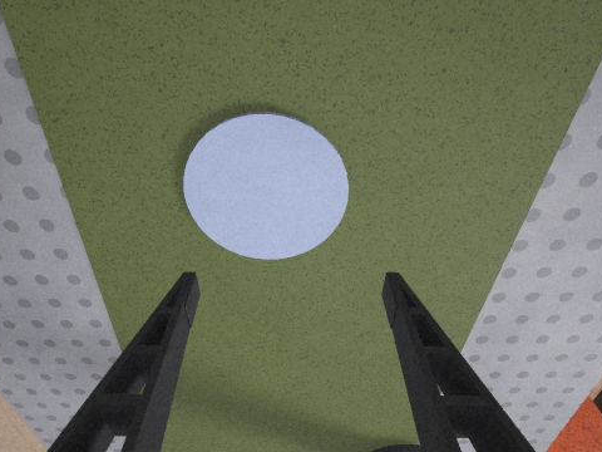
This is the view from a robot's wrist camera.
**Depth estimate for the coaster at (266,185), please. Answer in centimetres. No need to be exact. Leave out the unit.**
22

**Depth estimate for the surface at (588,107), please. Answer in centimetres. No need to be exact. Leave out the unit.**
20

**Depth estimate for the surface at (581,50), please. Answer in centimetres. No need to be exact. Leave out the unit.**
18

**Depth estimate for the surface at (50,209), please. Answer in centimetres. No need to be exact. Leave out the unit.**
23

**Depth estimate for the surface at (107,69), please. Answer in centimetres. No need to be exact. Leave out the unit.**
18

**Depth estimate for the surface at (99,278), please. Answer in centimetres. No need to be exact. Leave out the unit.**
26

